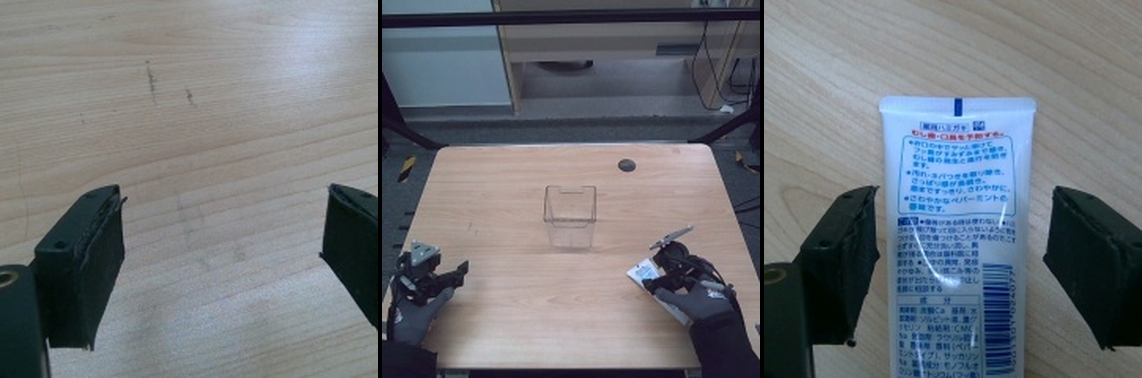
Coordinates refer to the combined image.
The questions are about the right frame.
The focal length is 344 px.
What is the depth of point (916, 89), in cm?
14.3
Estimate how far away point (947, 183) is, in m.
0.123
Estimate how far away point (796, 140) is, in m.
0.142
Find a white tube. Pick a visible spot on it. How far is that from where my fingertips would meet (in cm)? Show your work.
Where the fingertips would meet: at (960, 208), depth ≈ 11.2 cm
White tube: at (957, 237), depth ≈ 11.2 cm
Ahead = object depth − fingertip depth = 11.2 − 11.2 = 0.0 cm
Right of the fingertips ≈ -0.1 cm
Down from the fingertips ≈ 0.9 cm
Distance = √(ahead² + right² + down²) = √(0.0² + (-0.1)² + 0.9²) = 0.9 cm
